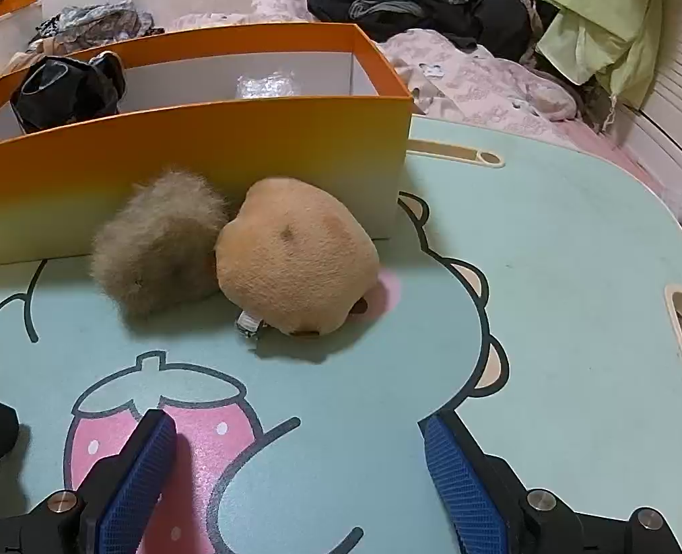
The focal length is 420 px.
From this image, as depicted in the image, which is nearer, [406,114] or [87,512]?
[87,512]

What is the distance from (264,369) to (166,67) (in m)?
0.20

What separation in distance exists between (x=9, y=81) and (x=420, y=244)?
27.8 cm

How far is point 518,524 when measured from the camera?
6.6cm

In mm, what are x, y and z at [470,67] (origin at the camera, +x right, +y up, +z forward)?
(254, 399, 691)

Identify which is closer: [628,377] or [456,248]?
[628,377]

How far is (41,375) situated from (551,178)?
0.959 ft

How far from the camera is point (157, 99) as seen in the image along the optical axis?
0.23m

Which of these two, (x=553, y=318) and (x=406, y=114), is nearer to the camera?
(x=406, y=114)

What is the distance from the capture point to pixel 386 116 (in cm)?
13.7

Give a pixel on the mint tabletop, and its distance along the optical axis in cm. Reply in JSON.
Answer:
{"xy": [569, 277], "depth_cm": 17.7}

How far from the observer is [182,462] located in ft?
0.35

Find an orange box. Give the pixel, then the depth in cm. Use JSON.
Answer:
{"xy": [154, 137], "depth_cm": 12.7}

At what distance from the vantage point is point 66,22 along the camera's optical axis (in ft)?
3.12

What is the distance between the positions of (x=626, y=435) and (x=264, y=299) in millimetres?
142

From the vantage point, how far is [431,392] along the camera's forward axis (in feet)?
0.43

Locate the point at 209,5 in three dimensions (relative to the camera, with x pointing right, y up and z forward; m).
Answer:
(-0.406, 0.924, 1.123)

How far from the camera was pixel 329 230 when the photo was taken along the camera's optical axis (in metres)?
0.13

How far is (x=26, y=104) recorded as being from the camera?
0.444 ft
